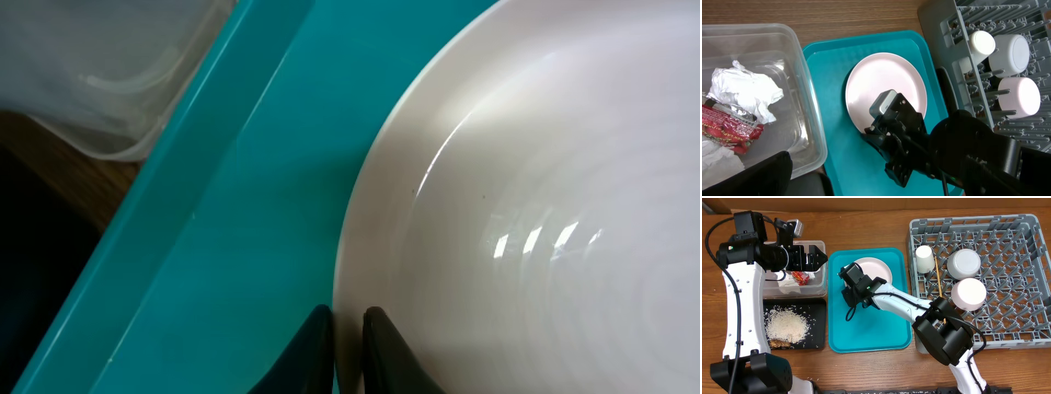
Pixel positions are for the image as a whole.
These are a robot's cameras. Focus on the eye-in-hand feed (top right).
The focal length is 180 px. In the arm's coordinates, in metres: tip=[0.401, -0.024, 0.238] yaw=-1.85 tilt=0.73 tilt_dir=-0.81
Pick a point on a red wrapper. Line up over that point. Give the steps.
Red wrapper: pixel (726, 128)
Spot straight below the gripper: (829, 141)
Error right in the image ≈ -0.123 m
Error up in the image ≈ 0.015 m
Image right, in the arm's axes = (cos(yaw), sin(yaw)) = (cos(-1.85), sin(-1.85)) = (-0.276, -0.961)
Image up, in the arm's axes = (-sin(yaw), cos(yaw)) = (0.961, -0.276)
Move = error right × image right + error up × image up = -0.123 × (-0.276, -0.961) + 0.015 × (0.961, -0.276) = (0.048, 0.114) m
New position = tip + move = (0.401, -0.024) + (0.048, 0.114) = (0.449, 0.090) m
Length of the move = √(0.048² + 0.114²) = 0.124 m
Lined up already (within 0.02 m)? 0.124 ≥ 0.02, so no
